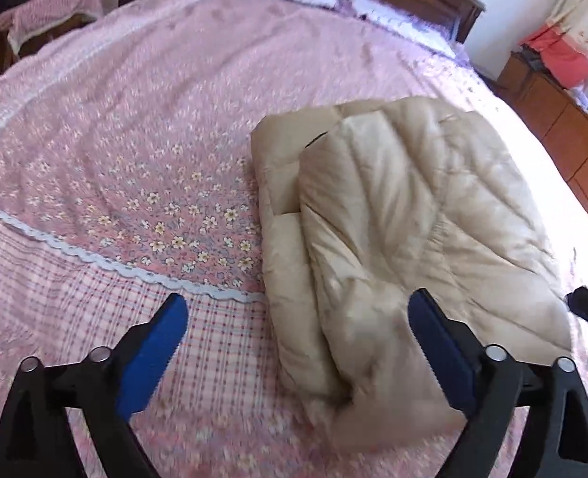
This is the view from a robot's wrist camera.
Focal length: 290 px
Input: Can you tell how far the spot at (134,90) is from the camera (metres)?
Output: 0.310 metres
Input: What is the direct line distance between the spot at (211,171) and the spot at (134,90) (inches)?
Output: 8.0 inches
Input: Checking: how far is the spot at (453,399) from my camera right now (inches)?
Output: 2.6 inches
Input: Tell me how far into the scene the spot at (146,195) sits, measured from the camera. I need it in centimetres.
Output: 21.9 centimetres
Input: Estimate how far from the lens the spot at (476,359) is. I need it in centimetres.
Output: 6.5 centimetres
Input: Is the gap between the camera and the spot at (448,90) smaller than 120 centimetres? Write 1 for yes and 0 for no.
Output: 1
